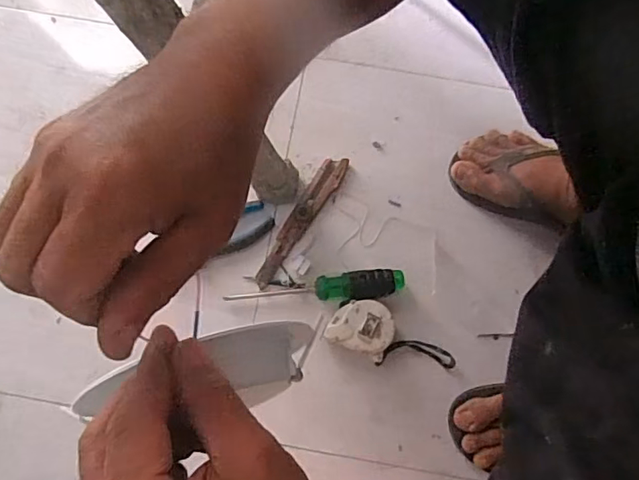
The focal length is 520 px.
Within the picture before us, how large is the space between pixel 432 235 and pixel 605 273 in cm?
27.5

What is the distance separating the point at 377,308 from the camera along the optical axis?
609mm

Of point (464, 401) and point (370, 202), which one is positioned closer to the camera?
point (464, 401)

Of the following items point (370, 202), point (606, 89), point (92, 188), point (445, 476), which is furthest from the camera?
point (370, 202)

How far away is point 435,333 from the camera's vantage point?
636mm

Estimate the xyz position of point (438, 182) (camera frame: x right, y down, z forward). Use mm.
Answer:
(155, -75, 685)

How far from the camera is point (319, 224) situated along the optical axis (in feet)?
2.175

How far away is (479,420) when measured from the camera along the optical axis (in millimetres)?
582

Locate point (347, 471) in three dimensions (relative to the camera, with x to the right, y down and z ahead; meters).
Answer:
(0.033, 0.267, 0.605)

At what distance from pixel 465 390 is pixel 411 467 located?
110 mm

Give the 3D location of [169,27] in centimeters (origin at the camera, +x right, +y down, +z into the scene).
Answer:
(-10.8, -15.2, 37.7)

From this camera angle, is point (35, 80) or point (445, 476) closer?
point (445, 476)

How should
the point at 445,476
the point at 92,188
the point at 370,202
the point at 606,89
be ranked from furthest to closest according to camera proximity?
the point at 370,202 → the point at 445,476 → the point at 606,89 → the point at 92,188

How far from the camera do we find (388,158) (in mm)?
690

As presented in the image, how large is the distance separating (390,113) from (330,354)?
12.78 inches

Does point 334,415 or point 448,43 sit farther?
point 448,43

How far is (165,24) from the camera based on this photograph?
37.3 centimetres

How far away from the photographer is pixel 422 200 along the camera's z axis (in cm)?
67.6

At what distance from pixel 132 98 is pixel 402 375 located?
0.516 metres

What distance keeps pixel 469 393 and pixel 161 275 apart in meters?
0.512

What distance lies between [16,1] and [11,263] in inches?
28.70

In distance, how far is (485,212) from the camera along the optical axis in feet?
2.211

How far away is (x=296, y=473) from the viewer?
209 mm
